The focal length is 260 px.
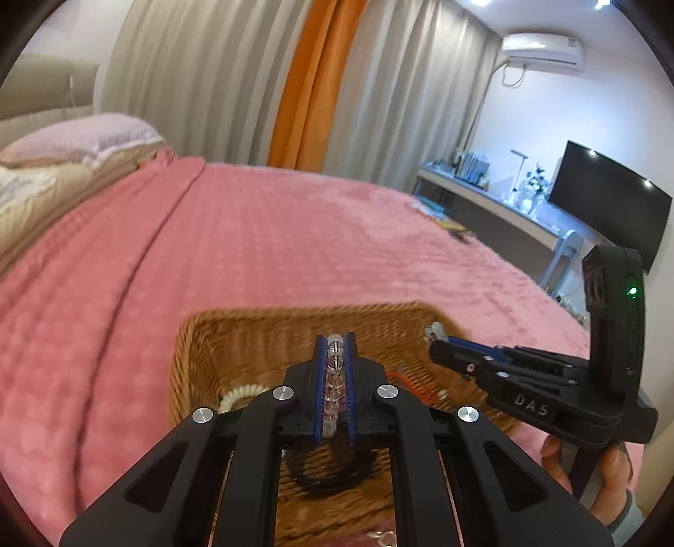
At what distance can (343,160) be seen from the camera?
1.83 m

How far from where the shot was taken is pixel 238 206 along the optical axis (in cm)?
60.8

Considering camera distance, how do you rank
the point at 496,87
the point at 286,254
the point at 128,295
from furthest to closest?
the point at 496,87
the point at 286,254
the point at 128,295

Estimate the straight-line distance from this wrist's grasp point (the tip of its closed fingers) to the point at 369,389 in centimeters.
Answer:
4.7

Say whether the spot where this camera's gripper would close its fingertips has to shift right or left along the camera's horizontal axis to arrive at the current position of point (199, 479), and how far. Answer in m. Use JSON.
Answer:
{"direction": "left", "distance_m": 0.034}

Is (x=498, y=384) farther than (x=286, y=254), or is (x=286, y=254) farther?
(x=286, y=254)

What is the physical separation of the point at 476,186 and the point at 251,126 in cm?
181.9

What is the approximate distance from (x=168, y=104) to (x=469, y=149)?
255.0 centimetres

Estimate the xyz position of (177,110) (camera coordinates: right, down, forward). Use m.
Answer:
(-1.060, -1.120, 1.200)

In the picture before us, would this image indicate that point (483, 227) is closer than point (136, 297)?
No

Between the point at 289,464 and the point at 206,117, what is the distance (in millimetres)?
1861

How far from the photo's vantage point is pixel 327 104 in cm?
155.3

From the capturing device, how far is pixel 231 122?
4.587 ft

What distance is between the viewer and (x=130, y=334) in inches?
8.25

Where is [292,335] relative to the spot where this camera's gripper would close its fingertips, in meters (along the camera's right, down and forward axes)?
(-0.041, 0.019, 0.107)

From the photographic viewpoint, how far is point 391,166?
1995mm

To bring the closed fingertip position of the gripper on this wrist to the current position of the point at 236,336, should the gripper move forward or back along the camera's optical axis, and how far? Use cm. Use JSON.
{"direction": "forward", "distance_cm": 8.5}

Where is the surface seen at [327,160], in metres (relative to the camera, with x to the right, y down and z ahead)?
(-0.072, -0.899, 1.837)

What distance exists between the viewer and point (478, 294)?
0.50 metres

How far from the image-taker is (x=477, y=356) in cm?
15.0

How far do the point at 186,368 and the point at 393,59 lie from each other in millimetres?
2272

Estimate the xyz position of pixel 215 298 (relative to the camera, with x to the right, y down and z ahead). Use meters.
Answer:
(-0.153, 0.025, 0.303)

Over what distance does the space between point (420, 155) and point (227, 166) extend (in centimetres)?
166.2

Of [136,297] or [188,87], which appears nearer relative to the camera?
[136,297]

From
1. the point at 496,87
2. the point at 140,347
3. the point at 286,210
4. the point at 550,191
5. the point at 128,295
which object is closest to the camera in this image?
the point at 140,347

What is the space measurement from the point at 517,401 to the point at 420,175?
7.400 ft

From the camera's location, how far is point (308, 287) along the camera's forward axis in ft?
1.23
